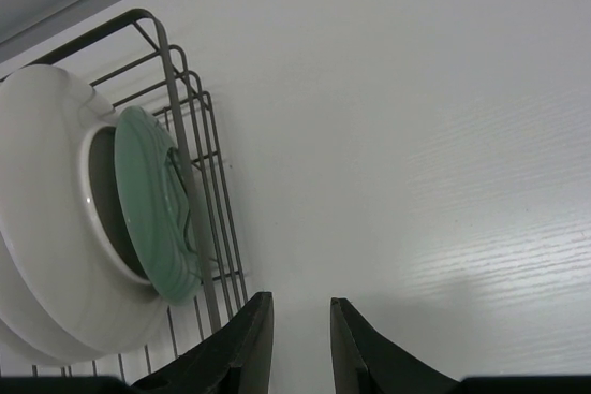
Question: Left or right of the claw is the large white plate at (41,198)?
Answer: Hmm, left.

Question: How far does the small plate at (153,219) sit from the gripper fingertips?
Answer: 160 millimeters, roughly.

